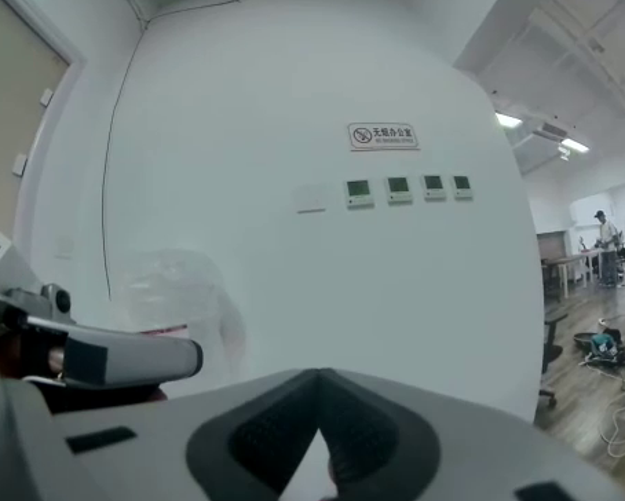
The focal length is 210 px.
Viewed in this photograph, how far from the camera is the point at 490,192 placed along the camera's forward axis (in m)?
0.641

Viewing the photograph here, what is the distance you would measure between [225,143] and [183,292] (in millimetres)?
533

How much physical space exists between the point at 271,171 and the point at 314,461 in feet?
3.218

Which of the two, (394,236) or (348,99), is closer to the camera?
(394,236)

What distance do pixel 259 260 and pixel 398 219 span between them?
17.48 inches

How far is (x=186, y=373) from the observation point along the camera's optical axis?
0.101 metres

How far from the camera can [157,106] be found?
0.699 meters

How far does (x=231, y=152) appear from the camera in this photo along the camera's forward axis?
0.652 meters

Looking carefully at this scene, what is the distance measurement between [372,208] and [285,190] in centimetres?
27.3

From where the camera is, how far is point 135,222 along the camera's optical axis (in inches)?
24.11

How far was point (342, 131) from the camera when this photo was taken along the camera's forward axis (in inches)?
26.25

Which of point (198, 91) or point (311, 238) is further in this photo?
point (198, 91)

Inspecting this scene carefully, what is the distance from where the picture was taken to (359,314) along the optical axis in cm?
57.4

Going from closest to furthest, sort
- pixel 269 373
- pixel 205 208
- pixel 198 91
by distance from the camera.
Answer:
pixel 269 373 → pixel 205 208 → pixel 198 91

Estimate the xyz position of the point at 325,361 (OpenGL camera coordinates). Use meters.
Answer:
(0.038, -0.324, -0.552)

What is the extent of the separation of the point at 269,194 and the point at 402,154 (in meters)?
0.471

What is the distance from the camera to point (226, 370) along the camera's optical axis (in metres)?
0.467

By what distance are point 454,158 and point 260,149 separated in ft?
2.292

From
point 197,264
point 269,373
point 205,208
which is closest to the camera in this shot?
point 197,264

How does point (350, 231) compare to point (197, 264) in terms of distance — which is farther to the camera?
point (350, 231)

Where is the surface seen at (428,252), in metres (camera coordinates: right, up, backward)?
(0.368, -0.002, -0.603)

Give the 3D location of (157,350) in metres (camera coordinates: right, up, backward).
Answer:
(-0.086, -0.053, -0.091)

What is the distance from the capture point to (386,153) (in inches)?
25.79
